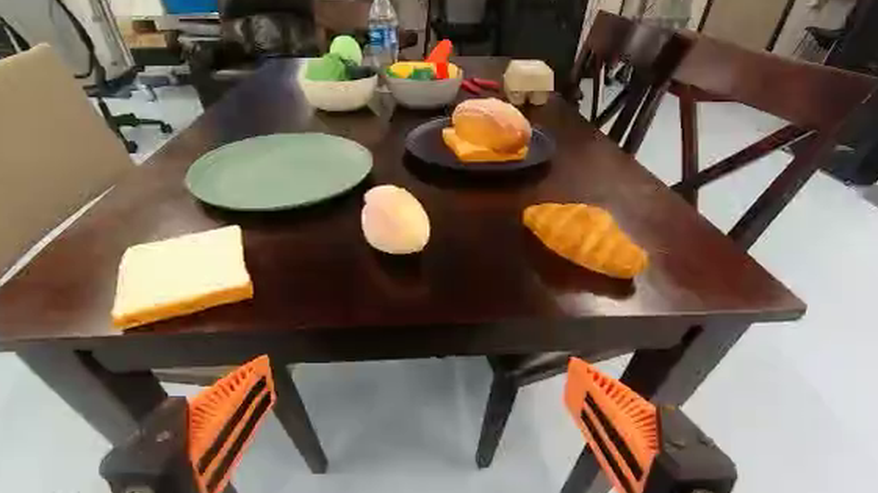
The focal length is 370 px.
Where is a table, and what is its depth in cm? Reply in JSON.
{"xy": [476, 285], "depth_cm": 36.3}
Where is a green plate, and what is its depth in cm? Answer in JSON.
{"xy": [276, 171], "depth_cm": 54.2}
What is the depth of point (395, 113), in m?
0.76
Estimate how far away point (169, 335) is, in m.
0.32
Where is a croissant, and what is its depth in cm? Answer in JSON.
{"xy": [587, 240], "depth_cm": 36.8}
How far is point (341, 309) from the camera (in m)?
0.34
